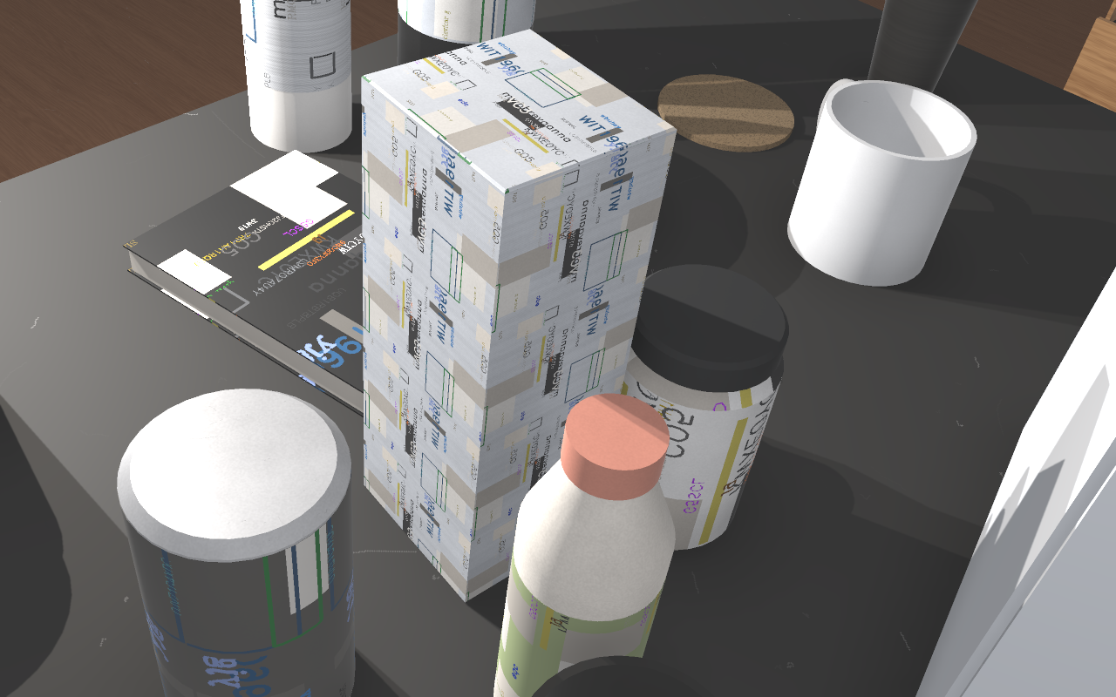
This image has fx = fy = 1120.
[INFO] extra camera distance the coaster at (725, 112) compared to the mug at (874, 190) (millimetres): 155
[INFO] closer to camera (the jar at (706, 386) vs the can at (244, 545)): can
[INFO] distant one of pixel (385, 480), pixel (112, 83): pixel (112, 83)
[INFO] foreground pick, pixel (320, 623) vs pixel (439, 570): pixel (320, 623)
